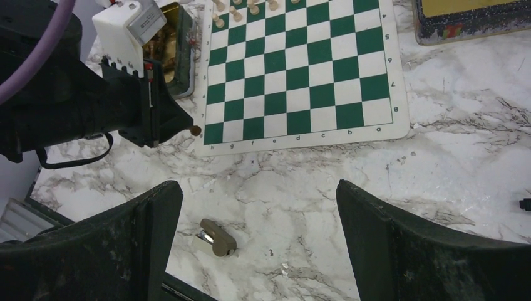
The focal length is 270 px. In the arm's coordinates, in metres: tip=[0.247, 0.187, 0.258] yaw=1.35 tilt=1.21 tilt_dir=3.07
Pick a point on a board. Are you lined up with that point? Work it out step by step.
Board: pixel (301, 88)
Spot straight below the gripper: (329, 217)
Error right in the image ≈ -0.028 m
Error up in the image ≈ 0.196 m
Image right, in the arm's axes = (cos(yaw), sin(yaw)) = (cos(1.35), sin(1.35)) = (0.219, 0.976)
Image up, in the arm's axes = (-sin(yaw), cos(yaw)) = (-0.976, 0.219)
Move = error right × image right + error up × image up = -0.028 × (0.219, 0.976) + 0.196 × (-0.976, 0.219) = (-0.197, 0.016) m
New position = tip + move = (0.247, 0.187) + (-0.197, 0.016) = (0.050, 0.203) m
Length of the move = √((-0.197)² + 0.016²) = 0.198 m
Lined up (within 0.02 m)? 0.198 ≥ 0.02, so no
